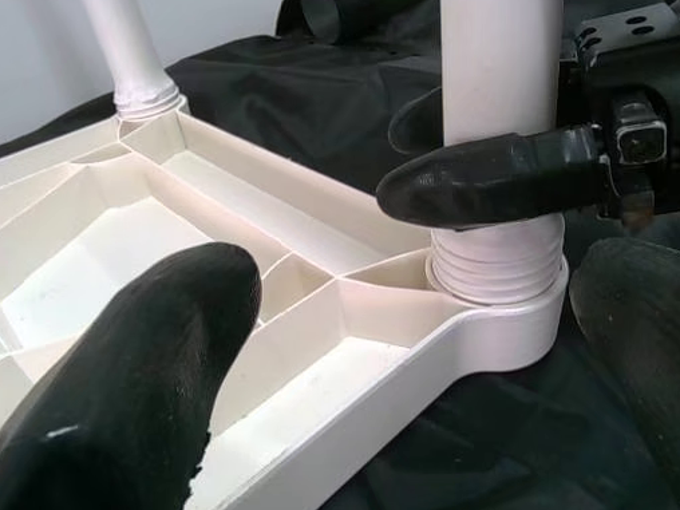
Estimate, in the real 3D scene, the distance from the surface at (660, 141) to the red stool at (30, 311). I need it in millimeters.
No red stool in view, so I can't say.

Estimate the real-world distance between the surface at (379, 24) and the leg at (501, 91). I need it in millimeters.
520 mm

How far from the camera would you say the surface at (216, 289) is? I need it in millimeters.
84 mm

